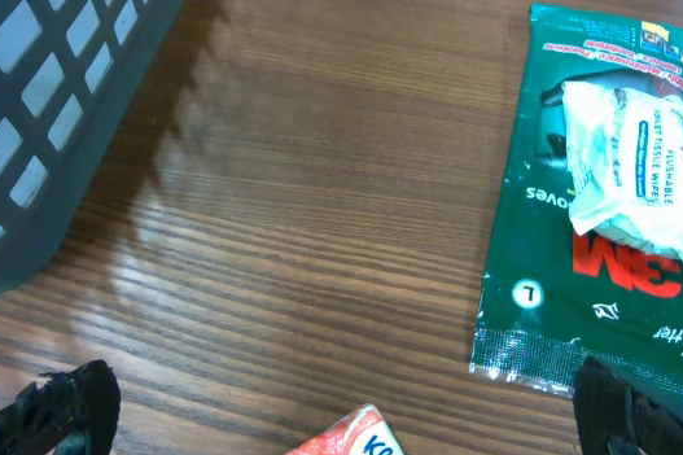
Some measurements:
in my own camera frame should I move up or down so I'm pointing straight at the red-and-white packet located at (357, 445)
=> down
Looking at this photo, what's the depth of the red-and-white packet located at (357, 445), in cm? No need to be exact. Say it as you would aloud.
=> seventeen centimetres
